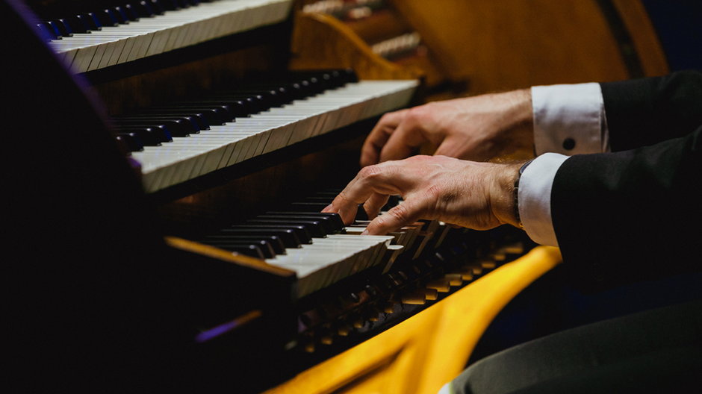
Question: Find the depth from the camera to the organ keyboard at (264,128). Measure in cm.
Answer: approximately 109.3 centimeters

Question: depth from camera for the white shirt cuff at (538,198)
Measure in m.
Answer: approximately 1.000 meters

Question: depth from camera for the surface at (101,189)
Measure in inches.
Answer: approximately 34.4 inches

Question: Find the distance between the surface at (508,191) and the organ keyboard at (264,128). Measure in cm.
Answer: approximately 24.7 centimeters

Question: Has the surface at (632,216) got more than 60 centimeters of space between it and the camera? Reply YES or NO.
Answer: YES

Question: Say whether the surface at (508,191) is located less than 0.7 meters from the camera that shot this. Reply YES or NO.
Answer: NO

